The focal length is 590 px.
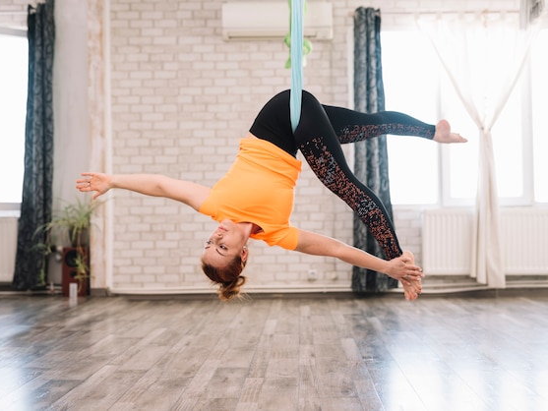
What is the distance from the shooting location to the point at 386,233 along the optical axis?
2.81m

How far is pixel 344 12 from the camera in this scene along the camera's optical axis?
242 inches

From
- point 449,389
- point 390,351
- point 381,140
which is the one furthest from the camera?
point 381,140

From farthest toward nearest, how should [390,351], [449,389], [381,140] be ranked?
[381,140]
[390,351]
[449,389]

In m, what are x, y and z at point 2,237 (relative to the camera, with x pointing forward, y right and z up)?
(6.28, -2.88, -0.34)

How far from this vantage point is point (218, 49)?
614cm

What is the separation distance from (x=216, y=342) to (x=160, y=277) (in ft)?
7.87

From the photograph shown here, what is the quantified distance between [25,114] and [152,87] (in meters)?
1.48

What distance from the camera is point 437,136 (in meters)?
3.22

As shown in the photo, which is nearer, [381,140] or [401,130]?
[401,130]

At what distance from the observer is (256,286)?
605 cm

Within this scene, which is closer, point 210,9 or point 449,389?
point 449,389

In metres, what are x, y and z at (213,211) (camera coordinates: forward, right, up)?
(2.79, -0.29, -0.03)

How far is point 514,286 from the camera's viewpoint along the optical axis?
6.07 m

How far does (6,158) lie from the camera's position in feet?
21.2

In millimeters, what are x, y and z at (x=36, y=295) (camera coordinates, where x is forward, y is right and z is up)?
(6168, -2474, -940)

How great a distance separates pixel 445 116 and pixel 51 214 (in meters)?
4.27

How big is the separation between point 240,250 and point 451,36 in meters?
4.18

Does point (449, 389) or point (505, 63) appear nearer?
point (449, 389)

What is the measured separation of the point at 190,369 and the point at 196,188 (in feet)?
3.39

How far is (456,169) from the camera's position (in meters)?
6.19

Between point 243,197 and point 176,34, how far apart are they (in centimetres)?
393

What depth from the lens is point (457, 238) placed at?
5950 mm
